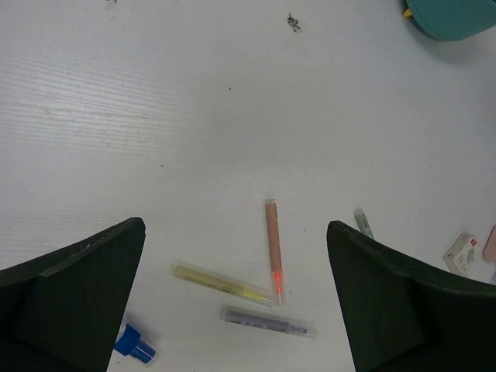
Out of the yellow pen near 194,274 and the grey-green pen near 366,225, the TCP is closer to the yellow pen.
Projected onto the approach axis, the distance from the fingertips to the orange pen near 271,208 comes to 119 millimeters.
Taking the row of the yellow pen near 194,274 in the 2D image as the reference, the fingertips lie above it.
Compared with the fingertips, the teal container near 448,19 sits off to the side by 256 millimeters right.
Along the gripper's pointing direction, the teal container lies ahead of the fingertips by 320 millimeters.
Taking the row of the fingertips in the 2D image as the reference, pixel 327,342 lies below it.
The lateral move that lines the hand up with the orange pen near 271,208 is 35 millimeters right.
